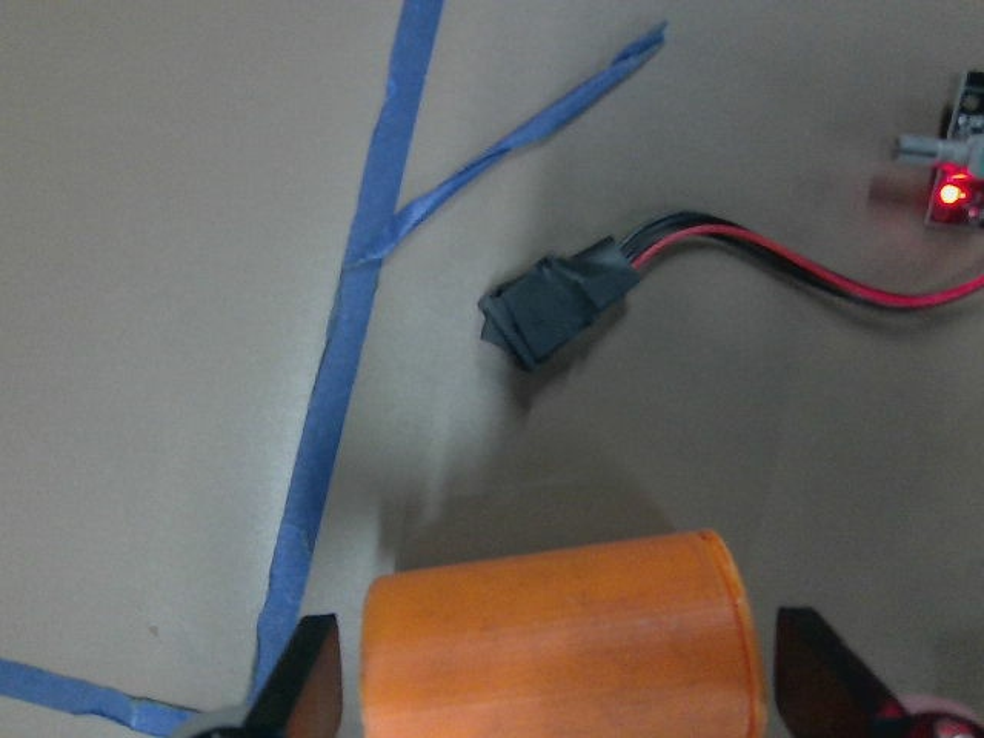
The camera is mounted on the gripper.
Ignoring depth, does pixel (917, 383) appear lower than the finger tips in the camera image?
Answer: no
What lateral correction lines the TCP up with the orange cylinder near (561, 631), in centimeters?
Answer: 0.1 centimeters right
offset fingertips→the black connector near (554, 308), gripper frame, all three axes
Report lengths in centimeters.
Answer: 0.1 centimeters right, 7.1 centimeters up, 1.4 centimeters forward
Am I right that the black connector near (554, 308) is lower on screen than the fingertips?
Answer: no
